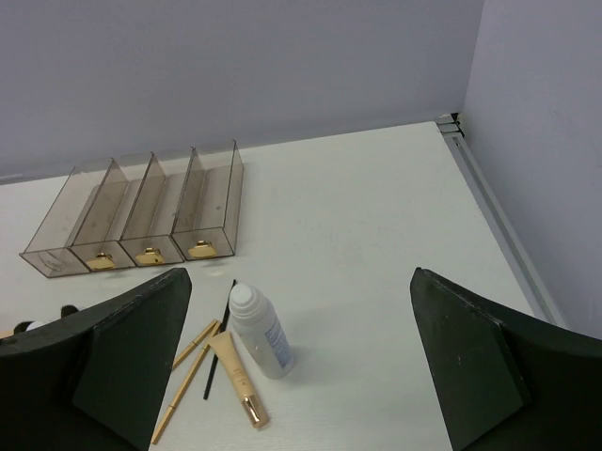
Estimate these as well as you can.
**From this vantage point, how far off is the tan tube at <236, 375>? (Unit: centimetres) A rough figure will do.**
About 43 cm.

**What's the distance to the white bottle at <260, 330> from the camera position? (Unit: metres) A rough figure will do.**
Looks like 0.35 m.

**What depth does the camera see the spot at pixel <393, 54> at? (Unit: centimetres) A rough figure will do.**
About 66 cm from the camera.

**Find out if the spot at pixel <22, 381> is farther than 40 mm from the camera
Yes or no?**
yes

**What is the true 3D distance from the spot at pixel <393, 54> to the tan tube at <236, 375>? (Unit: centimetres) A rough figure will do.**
They're about 59 cm apart.

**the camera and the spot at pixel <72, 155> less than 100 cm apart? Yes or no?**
yes

